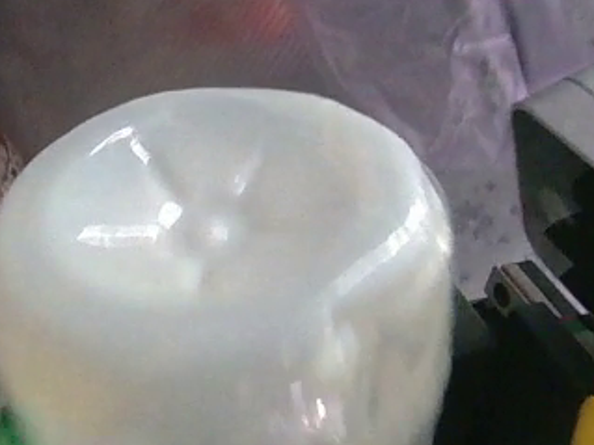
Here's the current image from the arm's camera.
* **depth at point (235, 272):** 82 millimetres
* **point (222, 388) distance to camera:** 75 millimetres
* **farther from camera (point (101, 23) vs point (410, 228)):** point (101, 23)
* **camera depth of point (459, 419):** 181 millimetres
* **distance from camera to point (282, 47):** 280 millimetres
